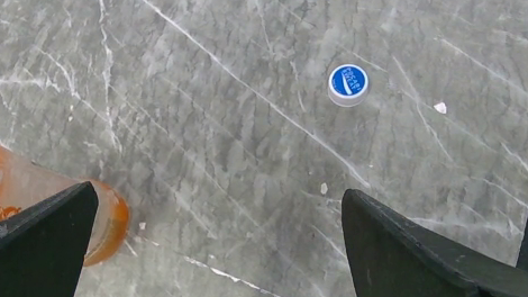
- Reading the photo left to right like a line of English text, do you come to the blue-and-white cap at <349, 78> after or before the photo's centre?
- After.
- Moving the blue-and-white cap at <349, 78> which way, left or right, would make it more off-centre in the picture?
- Right.
